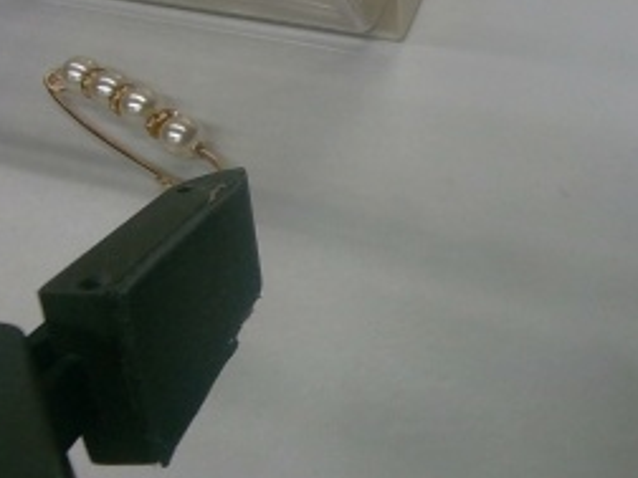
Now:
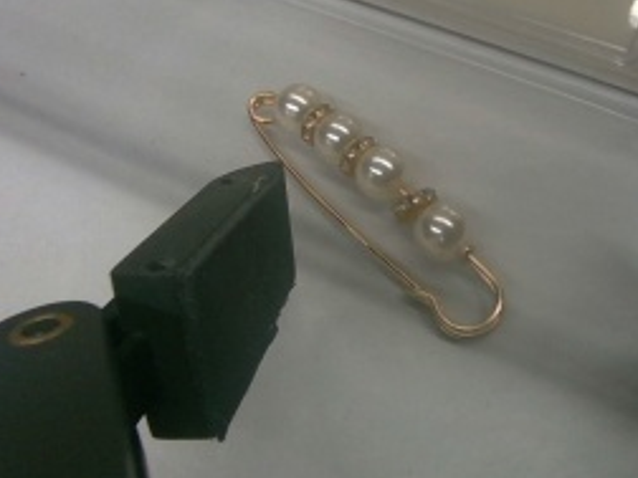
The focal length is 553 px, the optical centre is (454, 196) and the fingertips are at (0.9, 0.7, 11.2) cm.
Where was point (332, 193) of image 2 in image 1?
[107, 129]
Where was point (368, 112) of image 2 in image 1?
[137, 71]
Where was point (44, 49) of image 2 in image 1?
out of view
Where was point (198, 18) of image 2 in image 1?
[10, 28]
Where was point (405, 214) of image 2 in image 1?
[153, 130]
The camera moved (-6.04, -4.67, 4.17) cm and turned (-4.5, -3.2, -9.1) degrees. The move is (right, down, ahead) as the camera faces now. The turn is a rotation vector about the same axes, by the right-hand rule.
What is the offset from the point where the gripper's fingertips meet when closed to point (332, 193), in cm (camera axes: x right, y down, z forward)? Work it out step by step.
Match in image 1: (107, 129)
Lens distortion: small
Without the rotation = (107, 129) rotated by (4.5, 3.2, 9.1) degrees = (161, 36)
Disparity in x = 161 - 332 = -171 px
Pixels from centre = 161 - 454 = -293 px
Depth = (focal length * move right - pixels from centre * move ahead) / disparity = (553 * (-6.04) - (-293) * 4.17) / (-171) = (-3340.12 - (-1221.81)) / (-171) = -2118.31 / (-171) = 12.4 cm
Right of the camera = (x - centre x) * depth / focal length = (332 - 454) * 12.4 / 553 = -2.7 cm
Down from the camera = (y - centre y) * depth / focal length = (193 - 196) * 12.4 / 553 = -0.1 cm
From the fingertips = (right, down, depth) - fingertips = (-2.7, -0.1, 12.4) - (0.9, 0.7, 11.2) = (-3.6, -0.8, 1.2) cm
Between the fingers? maybe
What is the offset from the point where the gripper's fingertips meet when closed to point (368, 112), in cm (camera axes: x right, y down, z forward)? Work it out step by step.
Match in image 1: (137, 71)
Lens distortion: small
Without the rotation = (137, 71) rotated by (4.5, 3.2, 9.1) degrees = (196, -17)
Disparity in x = 196 - 368 = -172 px
Pixels from centre = 196 - 454 = -258 px
Depth = (focal length * move right - pixels from centre * move ahead) / disparity = (553 * (-6.04) - (-258) * 4.17) / (-172) = (-3340.12 - (-1075.86)) / (-172) = -2264.26 / (-172) = 13.2 cm
Right of the camera = (x - centre x) * depth / focal length = (368 - 454) * 13.2 / 553 = -2.1 cm
Down from the camera = (y - centre y) * depth / focal length = (112 - 196) * 13.2 / 553 = -2.0 cm
From the fingertips = (right, down, depth) - fingertips = (-2.1, -2.0, 13.2) - (0.9, 0.7, 11.2) = (-3.0, -2.7, 2.0) cm
Between the fingers? no
